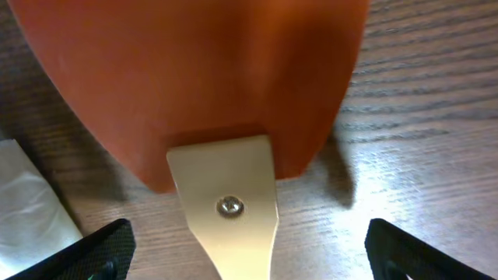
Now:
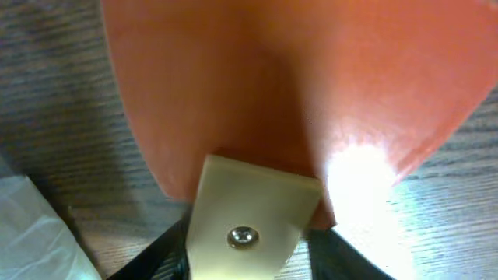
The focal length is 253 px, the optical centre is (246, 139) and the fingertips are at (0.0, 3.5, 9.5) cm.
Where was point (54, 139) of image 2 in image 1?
[38, 107]
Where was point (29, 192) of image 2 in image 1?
[14, 151]
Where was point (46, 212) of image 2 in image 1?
[29, 170]
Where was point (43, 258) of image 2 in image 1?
[27, 209]
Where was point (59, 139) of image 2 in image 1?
[42, 107]
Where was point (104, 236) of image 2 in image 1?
[86, 200]
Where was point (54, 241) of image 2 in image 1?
[36, 196]
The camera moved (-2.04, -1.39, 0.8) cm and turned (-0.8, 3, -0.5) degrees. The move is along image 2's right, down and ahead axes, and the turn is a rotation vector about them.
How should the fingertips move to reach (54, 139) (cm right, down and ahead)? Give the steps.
Match in image 1: (38, 107)
Lens distortion: small
Without the rotation = (38, 107) rotated by (0.8, -3, 0.5) degrees = (15, 100)
Disparity in x = 15 − 54 = -39 px
Pixels from centre = 15 − 246 = -231 px
Depth = (focal length × move right − pixels from centre × move ahead) / disparity = (253 × (-2.04) − (-231) × 0.8) / (-39) = (-516.12 − (-184.8)) / (-39) = -331.32 / (-39) = 8.5 cm
Right of the camera = (x − centre x) × depth / focal length = (54 − 246) × 8.5 / 253 = -6.5 cm
Down from the camera = (y − centre y) × depth / focal length = (139 − 139) × 8.5 / 253 = 0.0 cm
From the fingertips = (right, down, depth) − fingertips = (-6.5, 0.0, 8.5) − (0.0, 3.5, 9.5) = (-6.5, -3.5, -1.0) cm
Between the fingers? no
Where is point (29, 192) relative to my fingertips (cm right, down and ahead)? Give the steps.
Match in image 1: (14, 151)
Lens distortion: small
Without the rotation = (14, 151) rotated by (0.8, -3, 0.5) degrees = (-12, 146)
Disparity in y = 146 − 192 = -46 px
Pixels from centre = 146 − 139 = 7 px
Depth = (focal length × move down − pixels from centre × move ahead) / disparity = (253 × (-1.39) − 7 × 0.8) / (-46) = (-351.67 − 5.6) / (-46) = -357.27 / (-46) = 7.8 cm
Right of the camera = (x − centre x) × depth / focal length = (29 − 246) × 7.8 / 253 = -6.7 cm
Down from the camera = (y − centre y) × depth / focal length = (192 − 139) × 7.8 / 253 = 1.6 cm
From the fingertips = (right, down, depth) − fingertips = (-6.7, 1.6, 7.8) − (0.0, 3.5, 9.5) = (-6.7, -1.9, -1.7) cm
Between the fingers? no
